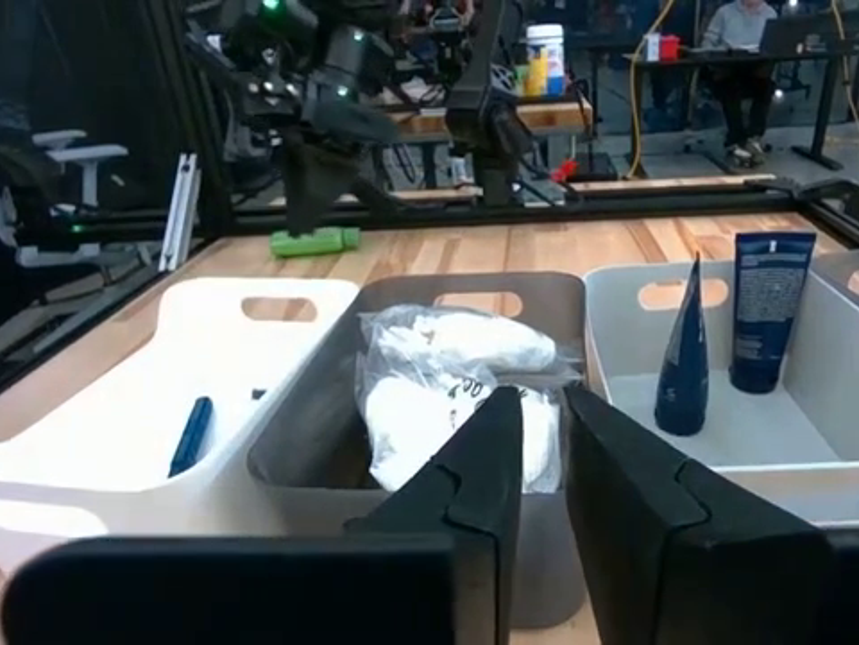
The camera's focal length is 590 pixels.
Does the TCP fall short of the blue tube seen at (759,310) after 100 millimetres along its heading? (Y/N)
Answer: Y
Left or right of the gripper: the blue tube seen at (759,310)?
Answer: right
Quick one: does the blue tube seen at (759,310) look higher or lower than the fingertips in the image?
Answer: higher
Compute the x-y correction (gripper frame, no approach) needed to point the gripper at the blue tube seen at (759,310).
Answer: 148 millimetres to the right and 62 millimetres down
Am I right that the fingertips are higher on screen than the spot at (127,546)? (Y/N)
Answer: Y
